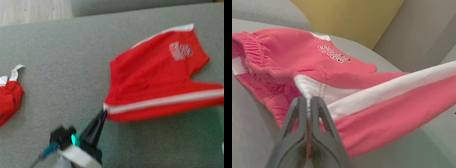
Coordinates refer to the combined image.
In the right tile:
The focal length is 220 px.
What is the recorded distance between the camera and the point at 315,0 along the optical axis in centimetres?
81.0

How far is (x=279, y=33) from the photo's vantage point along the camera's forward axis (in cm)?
22.9

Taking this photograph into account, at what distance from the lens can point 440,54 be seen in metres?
1.049

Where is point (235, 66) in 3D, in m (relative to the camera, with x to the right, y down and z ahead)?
(-0.114, -0.018, 0.220)

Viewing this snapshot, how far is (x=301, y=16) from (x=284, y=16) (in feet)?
0.303

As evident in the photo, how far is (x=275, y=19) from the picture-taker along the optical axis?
623 mm

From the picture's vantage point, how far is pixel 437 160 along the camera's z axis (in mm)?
337

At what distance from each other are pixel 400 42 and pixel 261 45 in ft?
2.732

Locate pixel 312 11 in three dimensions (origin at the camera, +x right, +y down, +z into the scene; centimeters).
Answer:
(-11.6, -26.8, 81.8)

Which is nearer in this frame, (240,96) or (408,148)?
(240,96)

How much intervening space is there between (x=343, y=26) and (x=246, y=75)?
613 millimetres

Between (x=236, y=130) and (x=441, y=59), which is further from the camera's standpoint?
(x=441, y=59)

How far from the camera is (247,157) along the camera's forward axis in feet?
0.536

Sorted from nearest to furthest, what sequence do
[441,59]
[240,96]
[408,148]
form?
[240,96] < [408,148] < [441,59]

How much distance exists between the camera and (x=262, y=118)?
0.660 feet

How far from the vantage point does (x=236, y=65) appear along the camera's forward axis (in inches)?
8.66

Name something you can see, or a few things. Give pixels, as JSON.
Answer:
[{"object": "garment", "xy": [379, 113]}]

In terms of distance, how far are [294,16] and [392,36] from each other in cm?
46.4
